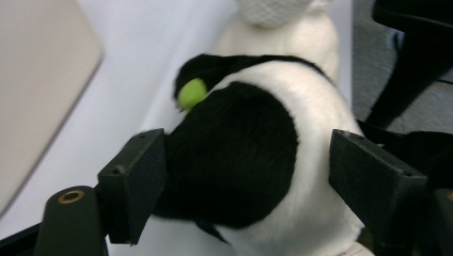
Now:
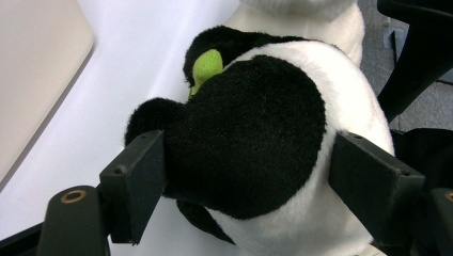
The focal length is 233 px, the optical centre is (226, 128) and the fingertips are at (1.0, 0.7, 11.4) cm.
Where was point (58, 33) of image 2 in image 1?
[69, 49]
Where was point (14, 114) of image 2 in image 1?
[33, 121]
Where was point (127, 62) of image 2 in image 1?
[133, 73]
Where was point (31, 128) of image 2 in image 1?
[48, 133]
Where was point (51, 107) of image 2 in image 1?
[65, 113]
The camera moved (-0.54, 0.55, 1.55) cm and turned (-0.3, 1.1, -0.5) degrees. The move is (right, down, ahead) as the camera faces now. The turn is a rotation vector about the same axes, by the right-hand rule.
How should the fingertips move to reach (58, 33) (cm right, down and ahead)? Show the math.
In image 1: (69, 49)
Lens distortion: small
Without the rotation = (69, 49) rotated by (0.3, -1.1, 0.5) degrees = (63, 45)
Disparity in y = 45 - 33 = 12 px
Pixels from centre = 45 - 128 = -83 px
Depth = (focal length · move down - pixels from centre · move ahead) / disparity = (233 · 0.55 - (-83) · 1.55) / 12 = (128.15 - (-128.65)) / 12 = 256.8 / 12 = 21.4 cm
Right of the camera ≈ -15.7 cm
Down from the camera ≈ -8.8 cm
From the fingertips = (right, down, depth) - fingertips = (-15.7, -8.8, 21.4) - (1.0, 0.7, 11.4) = (-16.7, -9.5, 10.0) cm
Between the fingers? no
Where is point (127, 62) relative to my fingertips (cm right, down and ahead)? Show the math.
In image 1: (133, 73)
Lens distortion: small
Without the rotation = (133, 73) rotated by (0.3, -1.1, 0.5) degrees = (128, 70)
Disparity in y = 70 - 62 = 8 px, too small to triangulate
Depth by eye ≈ 27.5 cm
Right of the camera = (x - centre x) · depth / focal length = (127 - 226) · 27.5 / 233 = -11.7 cm
Down from the camera = (y - centre y) · depth / focal length = (62 - 128) · 27.5 / 233 = -7.8 cm
From the fingertips = (right, down, depth) - fingertips = (-11.7, -7.8, 27.5) - (1.0, 0.7, 11.4) = (-12.7, -8.5, 16.1) cm
Between the fingers? no
